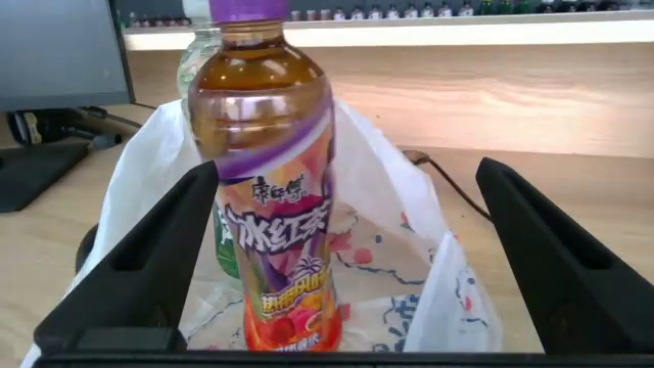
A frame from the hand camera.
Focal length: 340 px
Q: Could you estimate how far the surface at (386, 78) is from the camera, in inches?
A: 18 in.
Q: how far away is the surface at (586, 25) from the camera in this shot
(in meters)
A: 0.30 m.
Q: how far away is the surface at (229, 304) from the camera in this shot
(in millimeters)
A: 250 mm.
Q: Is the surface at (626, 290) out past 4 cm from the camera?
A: Yes.
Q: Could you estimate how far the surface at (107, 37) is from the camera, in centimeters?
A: 38 cm.
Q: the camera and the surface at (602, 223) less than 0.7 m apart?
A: Yes.
